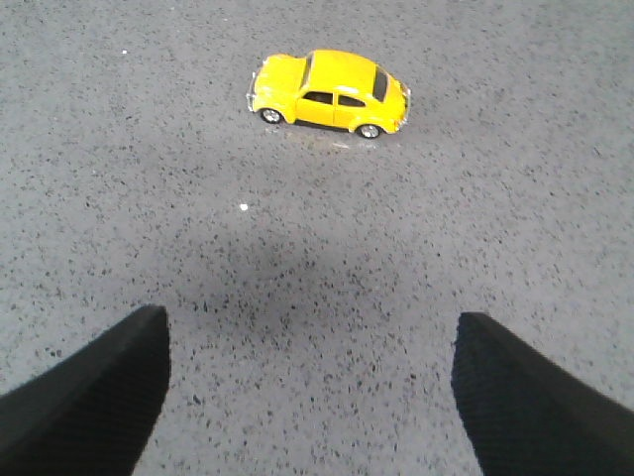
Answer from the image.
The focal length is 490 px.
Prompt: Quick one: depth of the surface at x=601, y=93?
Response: 35.7 cm

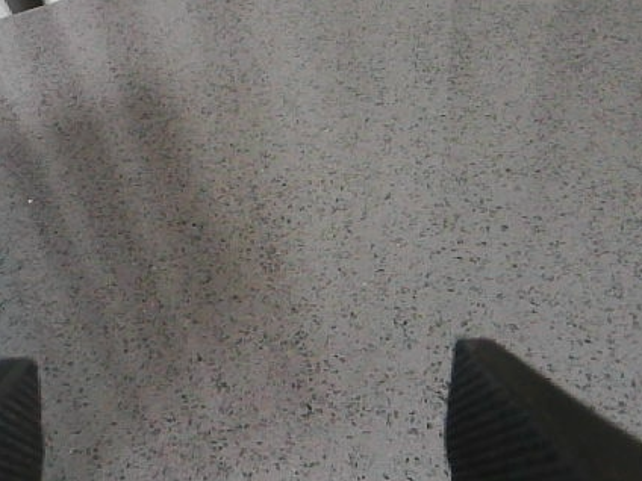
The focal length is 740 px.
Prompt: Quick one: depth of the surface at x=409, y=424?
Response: 35.4 cm

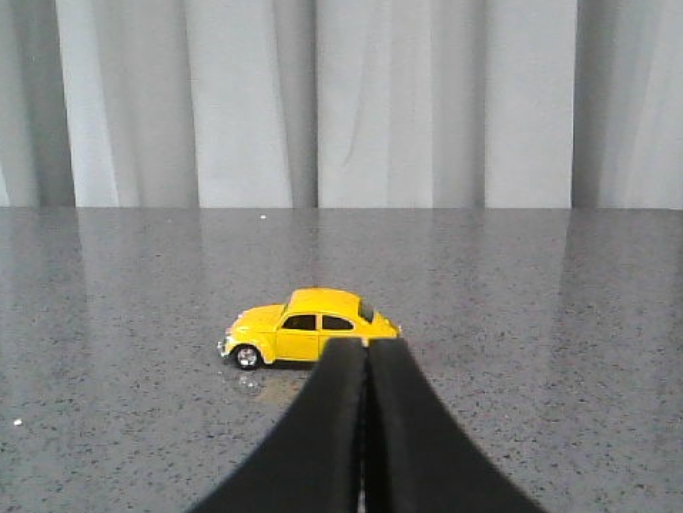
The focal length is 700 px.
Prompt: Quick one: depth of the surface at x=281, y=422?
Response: 8.7 cm

